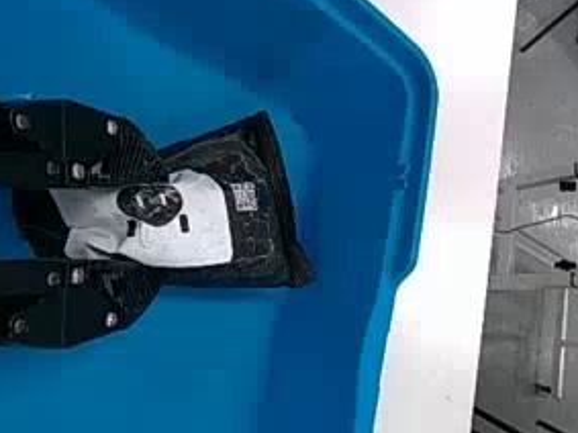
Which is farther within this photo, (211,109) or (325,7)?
(211,109)

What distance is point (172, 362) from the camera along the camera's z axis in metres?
0.21

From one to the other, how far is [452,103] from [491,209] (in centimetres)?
10.3

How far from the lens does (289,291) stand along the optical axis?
0.823 ft

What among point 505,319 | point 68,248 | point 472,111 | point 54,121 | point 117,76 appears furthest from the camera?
point 505,319

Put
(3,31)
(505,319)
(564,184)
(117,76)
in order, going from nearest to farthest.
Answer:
(3,31), (117,76), (564,184), (505,319)

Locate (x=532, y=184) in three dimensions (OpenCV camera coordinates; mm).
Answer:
(606, -79, 1080)

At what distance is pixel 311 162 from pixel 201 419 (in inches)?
6.14

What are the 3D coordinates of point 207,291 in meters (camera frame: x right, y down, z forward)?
(-0.042, 0.038, 0.229)

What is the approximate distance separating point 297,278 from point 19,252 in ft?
0.41

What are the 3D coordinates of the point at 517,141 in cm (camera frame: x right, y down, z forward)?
(103.9, -33.9, 197.3)

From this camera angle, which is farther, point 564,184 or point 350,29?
point 564,184

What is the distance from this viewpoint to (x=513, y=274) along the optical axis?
3.399ft

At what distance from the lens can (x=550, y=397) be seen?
186.6 centimetres

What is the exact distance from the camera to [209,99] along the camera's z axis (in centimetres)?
24.2

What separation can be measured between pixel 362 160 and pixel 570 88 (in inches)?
103.83

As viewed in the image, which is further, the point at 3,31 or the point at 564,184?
the point at 564,184

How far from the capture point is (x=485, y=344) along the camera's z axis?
5.395 feet

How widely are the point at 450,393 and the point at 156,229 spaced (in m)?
0.28

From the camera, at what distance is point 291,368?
0.751ft

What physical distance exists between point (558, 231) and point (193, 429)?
2.29 metres

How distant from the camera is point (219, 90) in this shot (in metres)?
0.25

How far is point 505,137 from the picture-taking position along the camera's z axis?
1.92 meters
